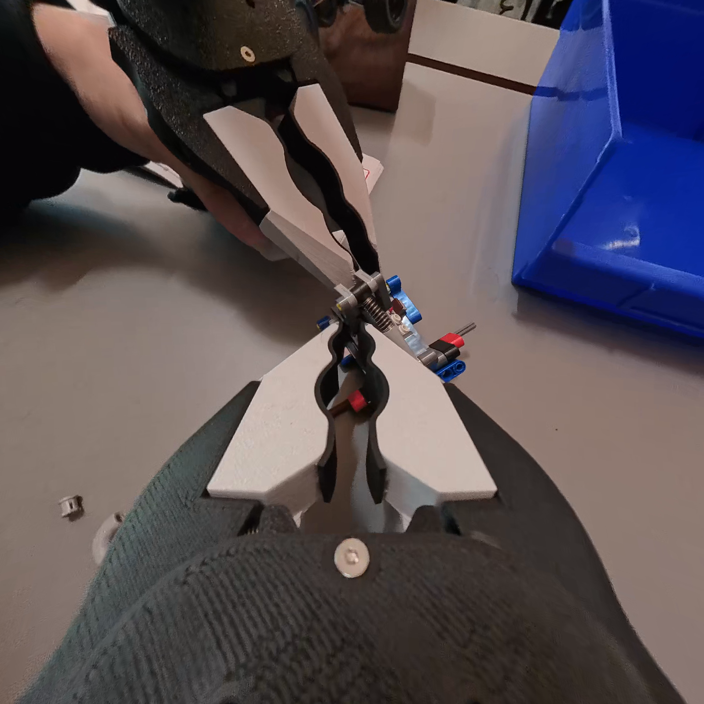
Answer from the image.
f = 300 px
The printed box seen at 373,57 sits 25.5 centimeters from the camera.
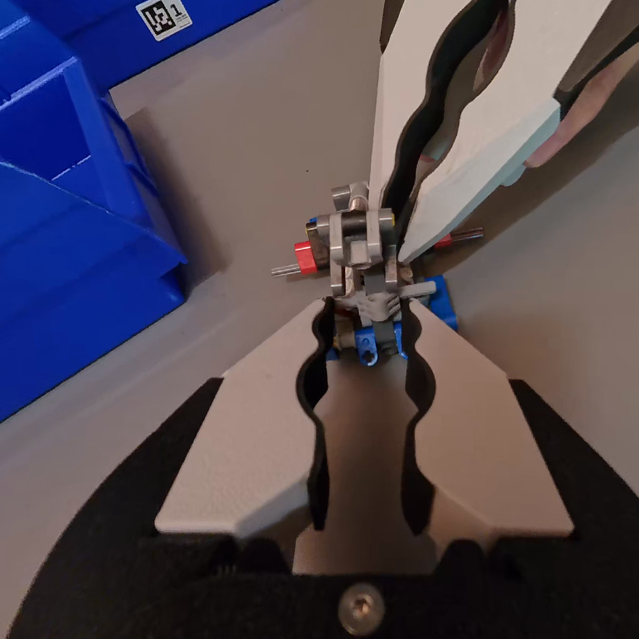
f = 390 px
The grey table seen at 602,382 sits 13.3 centimeters from the camera.
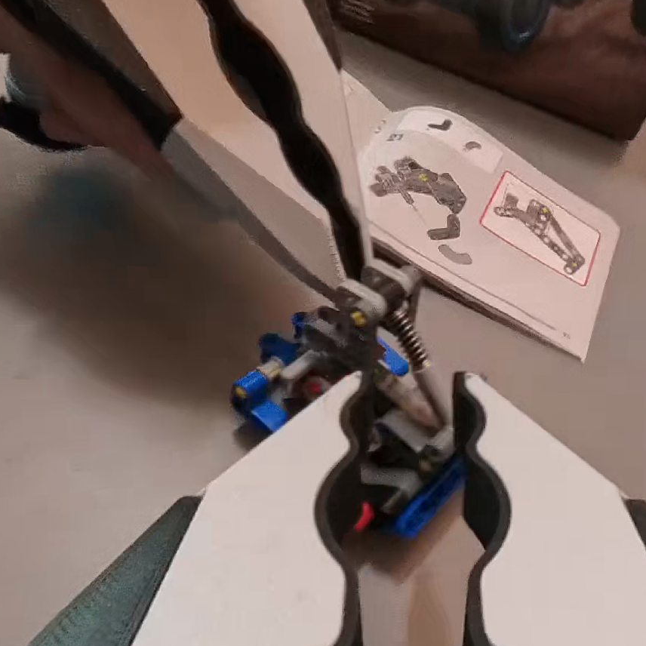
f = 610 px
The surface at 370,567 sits 18.2 centimeters from the camera.
